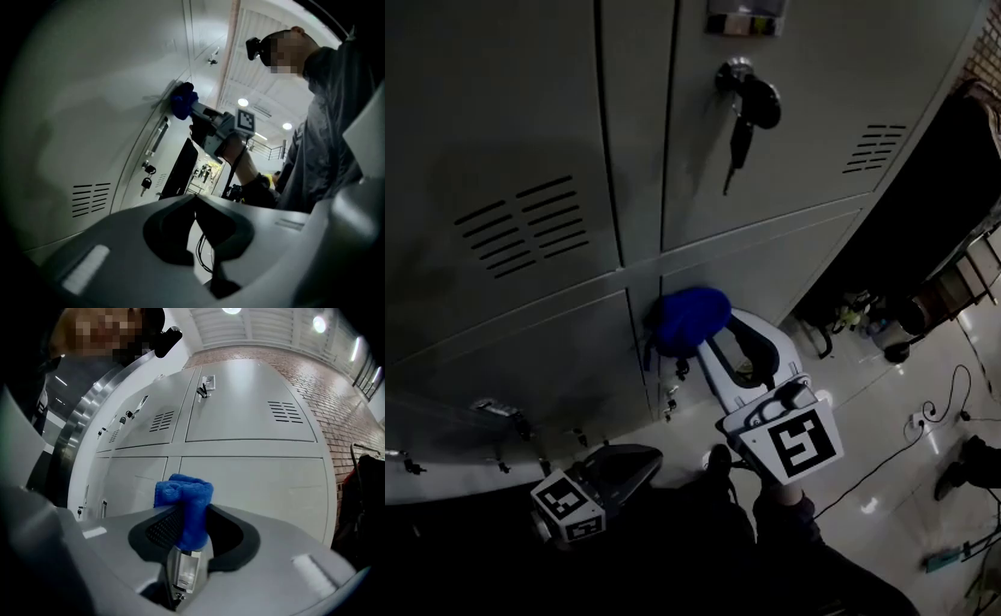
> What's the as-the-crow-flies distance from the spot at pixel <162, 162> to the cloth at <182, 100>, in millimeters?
209 millimetres.
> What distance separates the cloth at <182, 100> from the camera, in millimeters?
193 millimetres.
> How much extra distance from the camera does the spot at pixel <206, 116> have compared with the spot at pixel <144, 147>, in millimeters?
30 millimetres.
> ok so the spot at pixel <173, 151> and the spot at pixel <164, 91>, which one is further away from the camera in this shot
The spot at pixel <173, 151>.
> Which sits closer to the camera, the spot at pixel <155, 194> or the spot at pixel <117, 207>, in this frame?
The spot at pixel <117, 207>.
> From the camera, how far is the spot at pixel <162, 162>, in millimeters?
306 millimetres.
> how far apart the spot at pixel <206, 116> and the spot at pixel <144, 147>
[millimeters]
157 millimetres.
